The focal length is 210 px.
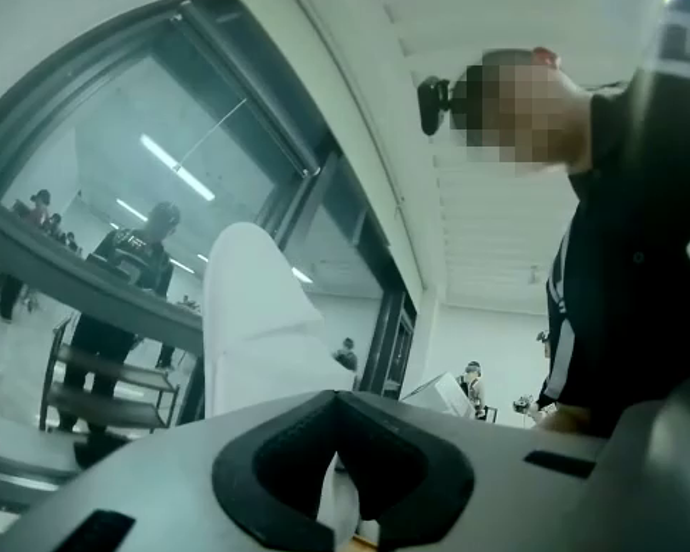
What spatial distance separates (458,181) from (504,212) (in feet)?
1.96

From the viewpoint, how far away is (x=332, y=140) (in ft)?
3.10

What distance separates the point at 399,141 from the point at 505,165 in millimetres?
968

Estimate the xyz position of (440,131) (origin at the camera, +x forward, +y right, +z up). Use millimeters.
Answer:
(1432, 741, 1111)

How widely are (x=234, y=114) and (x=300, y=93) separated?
318mm

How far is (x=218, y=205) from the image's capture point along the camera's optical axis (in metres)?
0.64

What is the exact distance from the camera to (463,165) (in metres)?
1.62

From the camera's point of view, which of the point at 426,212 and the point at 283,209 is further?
the point at 426,212

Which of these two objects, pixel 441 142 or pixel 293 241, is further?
pixel 441 142

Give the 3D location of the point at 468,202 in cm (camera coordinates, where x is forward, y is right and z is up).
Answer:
(192.6, 121.3, 72.4)

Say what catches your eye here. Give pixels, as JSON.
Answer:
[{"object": "slipper", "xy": [251, 332]}]

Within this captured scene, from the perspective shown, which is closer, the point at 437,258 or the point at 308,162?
the point at 308,162

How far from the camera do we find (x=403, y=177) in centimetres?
157.1

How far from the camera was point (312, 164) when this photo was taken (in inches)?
33.62

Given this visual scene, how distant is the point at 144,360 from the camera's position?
46.1 cm

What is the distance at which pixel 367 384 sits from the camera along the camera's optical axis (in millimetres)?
1887

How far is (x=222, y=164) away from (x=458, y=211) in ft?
7.04

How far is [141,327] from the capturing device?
1.222 feet
